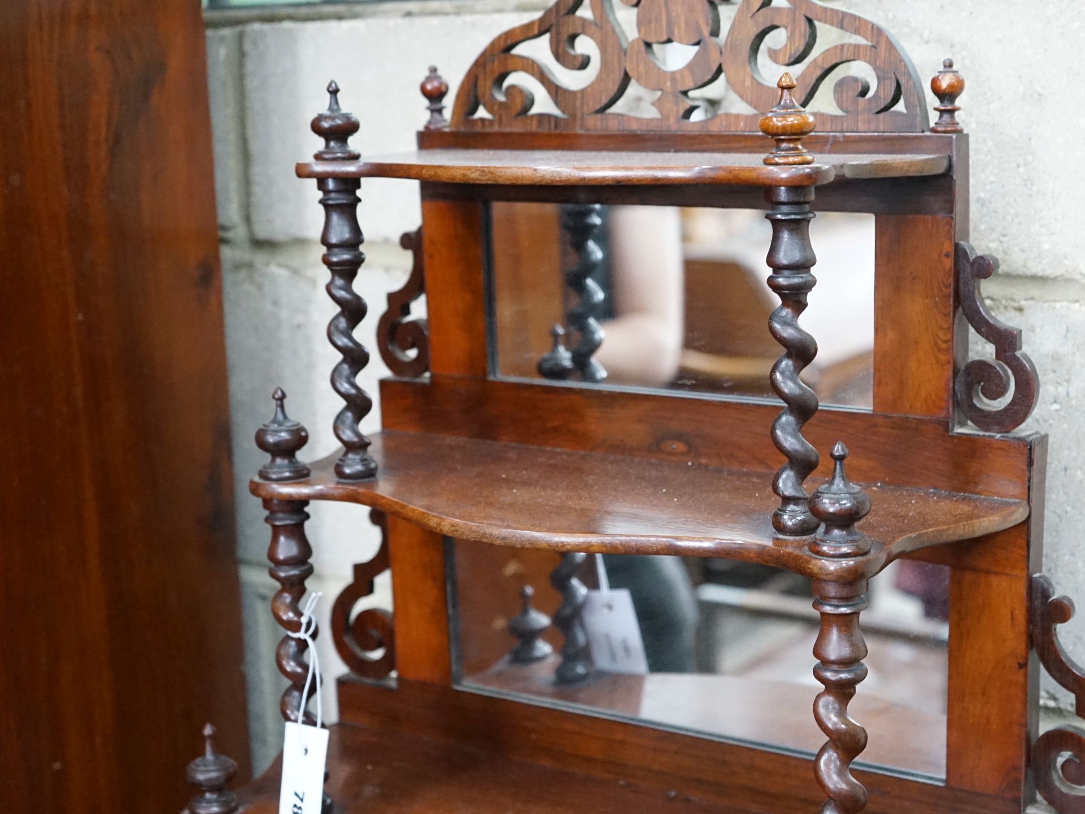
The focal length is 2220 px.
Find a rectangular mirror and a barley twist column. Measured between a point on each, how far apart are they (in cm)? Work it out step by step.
Rectangular mirror: pixel (714, 648), depth ≈ 150.5 cm
Barley twist column: pixel (343, 288), depth ≈ 138.7 cm
Gap in the image plane ≈ 33.0 cm
Depth gap = 150.5 - 138.7 = 11.8 cm
Straight-line distance = √(gap in the image plane² + depth gap²) = √(33.0² + 11.8²) = 35.0 cm
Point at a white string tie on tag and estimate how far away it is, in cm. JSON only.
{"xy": [313, 659], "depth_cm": 144.9}
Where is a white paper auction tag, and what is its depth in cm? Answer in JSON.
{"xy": [301, 792], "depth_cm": 141.7}
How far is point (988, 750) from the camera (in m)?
1.35
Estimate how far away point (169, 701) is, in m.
1.67
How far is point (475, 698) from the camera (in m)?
1.54
